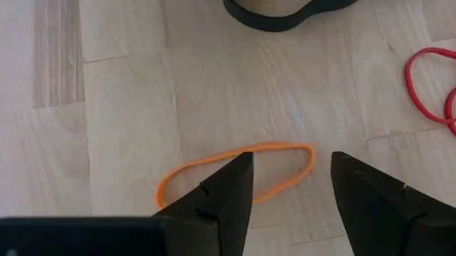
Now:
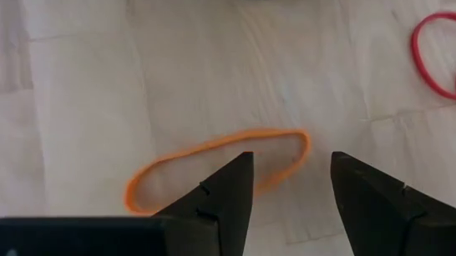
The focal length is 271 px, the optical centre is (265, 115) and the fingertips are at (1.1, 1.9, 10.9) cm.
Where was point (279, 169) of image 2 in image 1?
[287, 178]
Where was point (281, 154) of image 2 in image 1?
[289, 165]
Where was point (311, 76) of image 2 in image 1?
[317, 98]
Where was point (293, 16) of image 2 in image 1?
[304, 47]
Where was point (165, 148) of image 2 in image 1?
[190, 156]
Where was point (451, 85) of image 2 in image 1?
[439, 110]
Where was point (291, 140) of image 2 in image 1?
[298, 153]
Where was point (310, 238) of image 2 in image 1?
[312, 240]
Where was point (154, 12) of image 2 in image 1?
[187, 41]
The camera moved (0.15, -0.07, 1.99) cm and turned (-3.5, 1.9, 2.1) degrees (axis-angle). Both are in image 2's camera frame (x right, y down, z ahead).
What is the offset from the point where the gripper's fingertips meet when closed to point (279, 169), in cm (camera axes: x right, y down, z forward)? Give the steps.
In image 1: (287, 178)
Lens distortion: small
With the camera's turn undone = (287, 178) rotated by (3.5, -1.9, -2.1) degrees = (280, 160)
Shift in y = 160 - 169 = -9 px, too small to triangulate
Depth by eye ~ 11.4 cm
Right of the camera = (x - centre x) * depth / focal length = (279 - 265) * 11.4 / 271 = 0.6 cm
Down from the camera = (y - centre y) * depth / focal length = (169 - 115) * 11.4 / 271 = 2.3 cm
From the fingertips = (right, down, depth) - fingertips = (0.6, 2.3, 11.4) - (1.1, 1.9, 10.9) = (-0.5, 0.4, 0.5) cm
Between the fingers? yes
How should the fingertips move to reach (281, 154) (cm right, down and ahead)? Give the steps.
In image 1: (289, 165)
Lens distortion: small
With the camera's turn undone = (289, 165) rotated by (3.5, -1.9, -2.1) degrees = (281, 147)
Shift in y = 147 - 154 = -7 px, too small to triangulate
Depth by eye ~ 11.5 cm
Right of the camera = (x - centre x) * depth / focal length = (281 - 265) * 11.5 / 271 = 0.7 cm
Down from the camera = (y - centre y) * depth / focal length = (154 - 115) * 11.5 / 271 = 1.7 cm
From the fingertips = (right, down, depth) - fingertips = (0.7, 1.7, 11.5) - (1.1, 1.9, 10.9) = (-0.4, -0.2, 0.6) cm
Between the fingers? maybe
